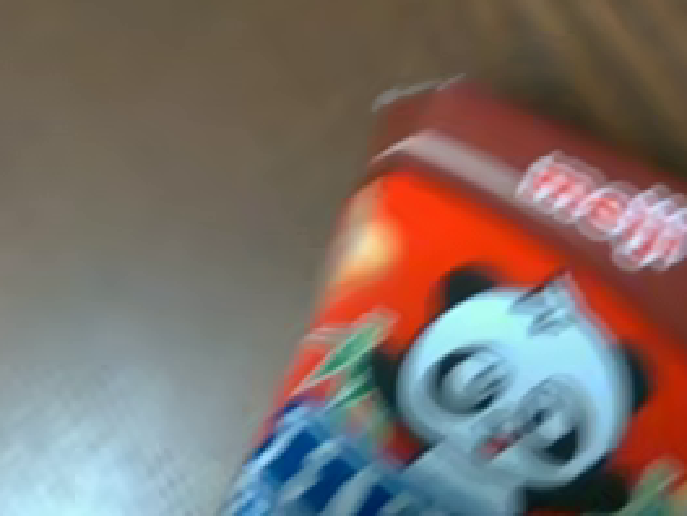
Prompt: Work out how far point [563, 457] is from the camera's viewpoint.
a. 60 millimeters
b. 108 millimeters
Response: b. 108 millimeters

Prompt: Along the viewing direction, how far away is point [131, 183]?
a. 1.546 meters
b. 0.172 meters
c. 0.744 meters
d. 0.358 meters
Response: b. 0.172 meters

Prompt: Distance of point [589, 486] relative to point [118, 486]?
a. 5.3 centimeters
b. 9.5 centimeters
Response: b. 9.5 centimeters

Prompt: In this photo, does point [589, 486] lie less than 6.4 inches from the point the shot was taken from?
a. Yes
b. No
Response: a. Yes

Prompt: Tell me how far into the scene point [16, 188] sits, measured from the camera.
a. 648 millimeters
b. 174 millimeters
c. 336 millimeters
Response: b. 174 millimeters

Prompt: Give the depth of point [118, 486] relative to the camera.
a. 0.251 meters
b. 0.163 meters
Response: b. 0.163 meters

